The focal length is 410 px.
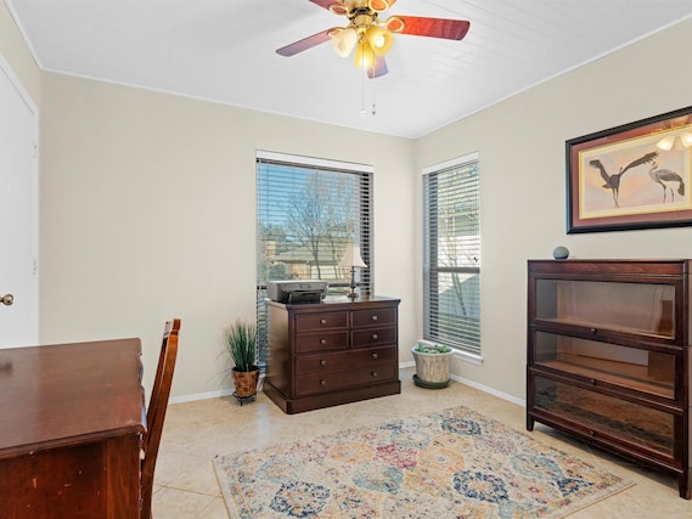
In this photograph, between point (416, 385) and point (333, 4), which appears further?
point (416, 385)

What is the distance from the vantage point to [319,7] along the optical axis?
228 centimetres

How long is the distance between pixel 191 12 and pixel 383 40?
3.78 ft

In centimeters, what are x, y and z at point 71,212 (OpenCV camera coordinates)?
(-207, -36, 313)

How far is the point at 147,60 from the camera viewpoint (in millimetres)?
2900

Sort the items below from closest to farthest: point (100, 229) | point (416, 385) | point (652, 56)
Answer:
point (652, 56), point (100, 229), point (416, 385)

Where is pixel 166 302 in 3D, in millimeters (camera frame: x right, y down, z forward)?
(-1492, 353, 3436)

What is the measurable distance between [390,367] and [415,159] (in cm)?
234

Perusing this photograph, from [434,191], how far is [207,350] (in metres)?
2.80

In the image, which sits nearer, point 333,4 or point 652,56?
point 333,4

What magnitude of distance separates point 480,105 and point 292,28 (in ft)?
6.33

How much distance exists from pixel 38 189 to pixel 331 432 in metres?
2.71

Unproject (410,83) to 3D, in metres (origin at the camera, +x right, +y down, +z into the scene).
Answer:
(0.51, -1.39, 3.24)

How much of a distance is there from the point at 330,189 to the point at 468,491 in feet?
9.74

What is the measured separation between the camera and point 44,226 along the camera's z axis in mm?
3029

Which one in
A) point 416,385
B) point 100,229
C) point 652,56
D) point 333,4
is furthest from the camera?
point 416,385

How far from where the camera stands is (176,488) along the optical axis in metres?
2.19

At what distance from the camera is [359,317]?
354cm

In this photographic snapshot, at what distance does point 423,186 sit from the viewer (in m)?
4.56

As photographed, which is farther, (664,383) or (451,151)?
(451,151)

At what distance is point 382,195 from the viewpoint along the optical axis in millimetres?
4462

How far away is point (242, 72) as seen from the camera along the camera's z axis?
3.08 meters

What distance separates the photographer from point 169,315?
136 inches
